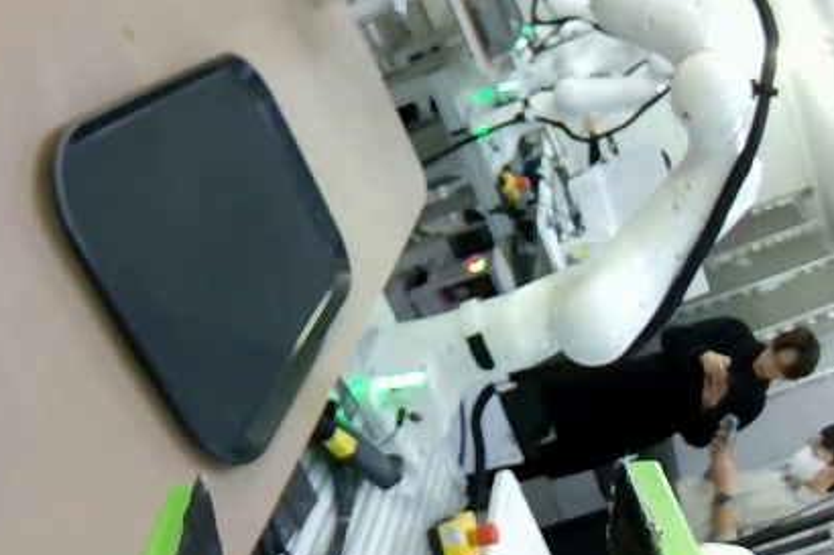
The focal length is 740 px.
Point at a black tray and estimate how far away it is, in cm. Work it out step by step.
Position in the image: (196, 220)
Edges: (134, 96), (289, 405)
Size in pixels = √((289 − 134)² + (405 − 96)²) = 346 px
Physical size ≈ 26.5 cm
Depth = focal length × physical size ÷ size in pixels = 740 × 26.5 ÷ 346 = 56.7 cm
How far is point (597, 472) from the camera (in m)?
2.553
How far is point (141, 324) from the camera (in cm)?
46.5
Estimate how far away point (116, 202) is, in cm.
48.1
